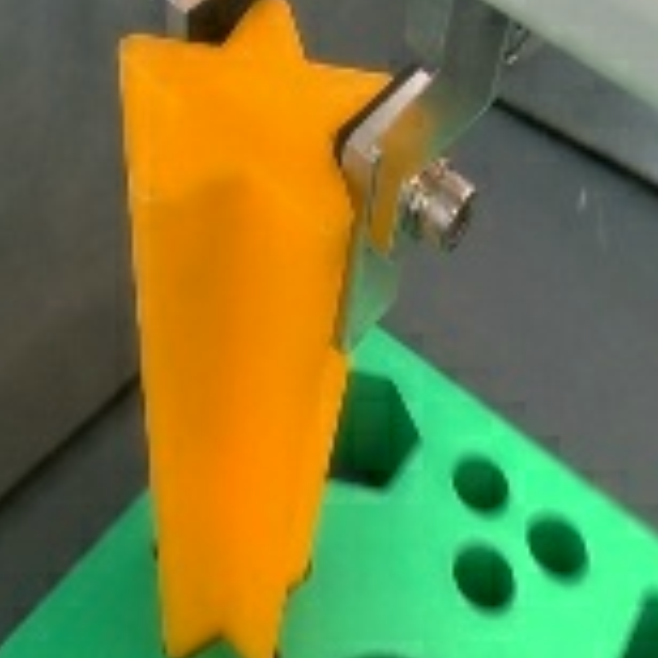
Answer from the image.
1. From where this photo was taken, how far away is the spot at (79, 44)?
32 centimetres
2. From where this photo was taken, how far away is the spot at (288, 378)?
13 centimetres
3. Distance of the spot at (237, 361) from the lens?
14 centimetres
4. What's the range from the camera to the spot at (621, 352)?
39 centimetres
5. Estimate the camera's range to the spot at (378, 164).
11 centimetres
